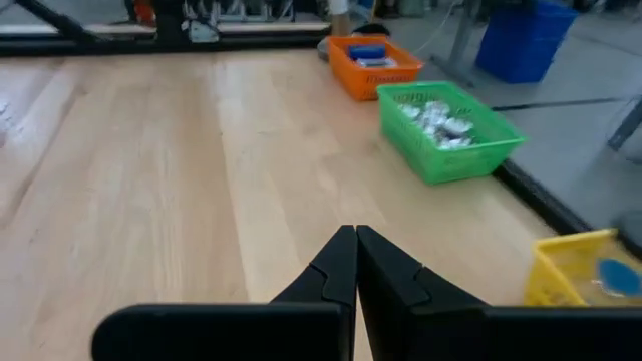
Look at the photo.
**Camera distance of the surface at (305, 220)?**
about 31.2 centimeters

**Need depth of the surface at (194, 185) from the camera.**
about 33.9 centimeters

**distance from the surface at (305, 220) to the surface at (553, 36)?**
about 336.5 centimeters

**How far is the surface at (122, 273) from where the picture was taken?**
about 25.5 centimeters

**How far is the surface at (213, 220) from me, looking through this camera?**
about 30.4 centimeters

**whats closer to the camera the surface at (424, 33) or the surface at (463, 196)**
the surface at (463, 196)

